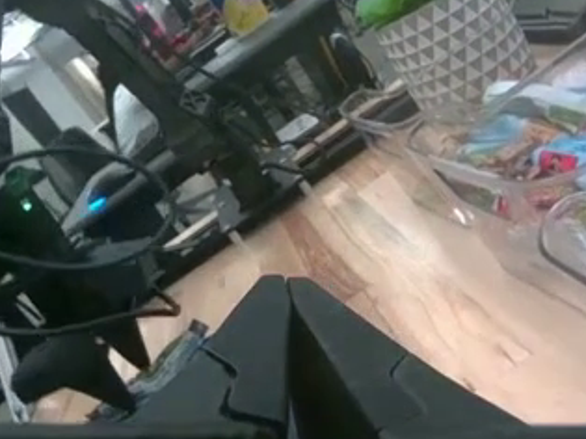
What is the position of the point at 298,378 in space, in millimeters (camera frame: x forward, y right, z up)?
(90, 1, -23)

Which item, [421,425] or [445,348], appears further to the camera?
[445,348]

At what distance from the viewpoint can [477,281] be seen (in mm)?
422

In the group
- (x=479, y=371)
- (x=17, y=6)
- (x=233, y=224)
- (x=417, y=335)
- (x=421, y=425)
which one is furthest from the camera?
(x=233, y=224)

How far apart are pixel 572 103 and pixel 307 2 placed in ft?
3.005

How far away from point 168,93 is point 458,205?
34.9cm

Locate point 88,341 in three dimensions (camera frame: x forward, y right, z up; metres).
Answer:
(0.465, -0.161, -0.096)

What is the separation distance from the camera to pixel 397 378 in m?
0.070

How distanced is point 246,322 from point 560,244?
33.1cm

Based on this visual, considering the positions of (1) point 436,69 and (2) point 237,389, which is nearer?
(2) point 237,389

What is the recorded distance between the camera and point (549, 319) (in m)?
0.358

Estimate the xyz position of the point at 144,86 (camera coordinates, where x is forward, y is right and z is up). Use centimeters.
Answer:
(66.5, -16.9, 15.0)

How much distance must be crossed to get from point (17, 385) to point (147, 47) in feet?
1.284

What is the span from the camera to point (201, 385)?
66mm

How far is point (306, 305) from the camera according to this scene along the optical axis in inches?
3.63

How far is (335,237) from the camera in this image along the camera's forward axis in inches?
23.94

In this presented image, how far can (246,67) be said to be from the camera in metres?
1.203

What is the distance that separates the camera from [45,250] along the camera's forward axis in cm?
46.5

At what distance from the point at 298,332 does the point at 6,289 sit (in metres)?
0.422

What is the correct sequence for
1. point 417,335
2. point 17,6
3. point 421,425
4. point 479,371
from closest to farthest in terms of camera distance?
point 421,425
point 479,371
point 417,335
point 17,6

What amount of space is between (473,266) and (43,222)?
0.329 m

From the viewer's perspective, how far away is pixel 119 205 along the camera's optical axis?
118.8 cm

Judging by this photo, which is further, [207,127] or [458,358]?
[207,127]
